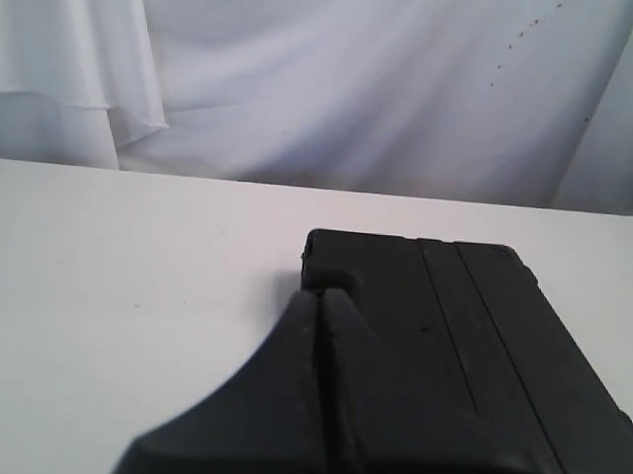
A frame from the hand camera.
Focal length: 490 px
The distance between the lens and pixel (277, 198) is 68.4 cm.
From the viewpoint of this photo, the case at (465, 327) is 38.1 cm away.
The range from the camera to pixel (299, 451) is 5.3 cm.
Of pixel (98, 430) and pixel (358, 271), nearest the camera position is pixel (98, 430).
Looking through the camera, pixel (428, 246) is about 48.9 cm away.
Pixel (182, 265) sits 52.2 cm from the camera.
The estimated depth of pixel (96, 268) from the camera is 50.7 cm.
